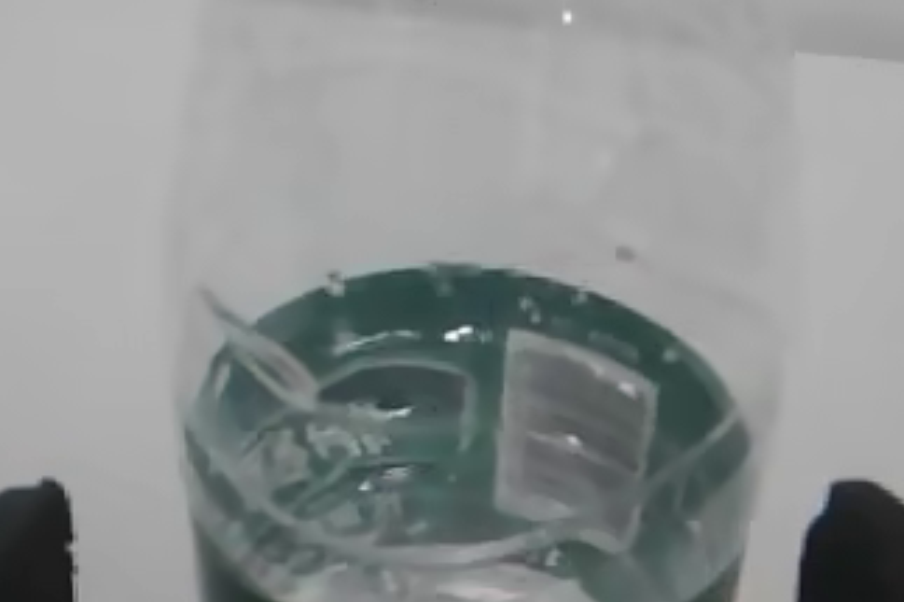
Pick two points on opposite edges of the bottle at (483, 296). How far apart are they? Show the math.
True span ≈ 13.1 cm
Opposite edges: (177, 296), (782, 296)
Apparent span = 782 − 177 = 605 px
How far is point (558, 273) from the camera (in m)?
0.305
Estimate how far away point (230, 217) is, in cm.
32.0
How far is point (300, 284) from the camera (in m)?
0.299
